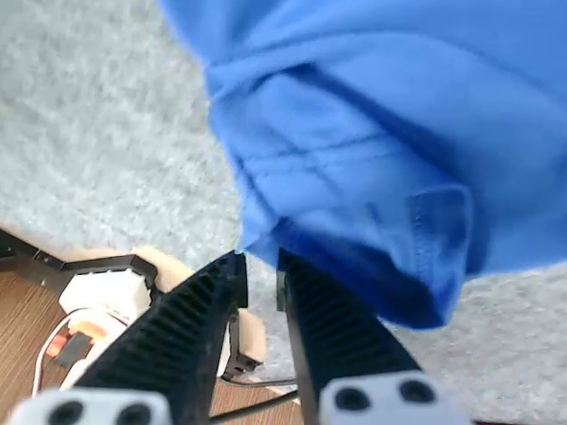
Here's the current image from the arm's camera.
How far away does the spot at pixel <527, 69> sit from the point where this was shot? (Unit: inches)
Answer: Roughly 3.7 inches
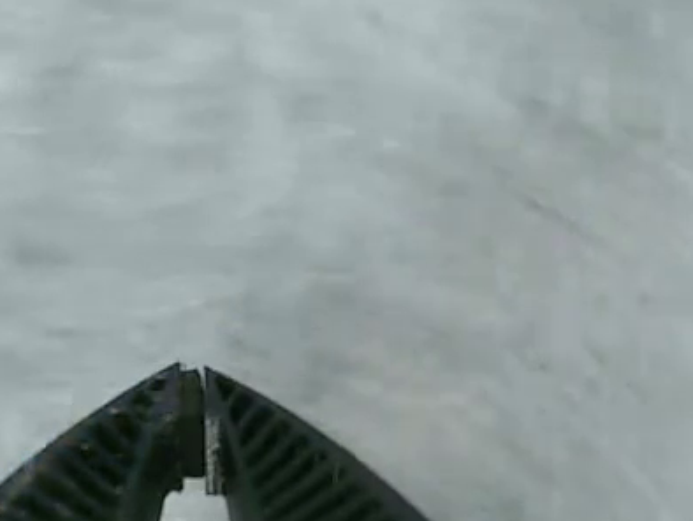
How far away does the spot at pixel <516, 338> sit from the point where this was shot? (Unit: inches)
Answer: Roughly 6.8 inches
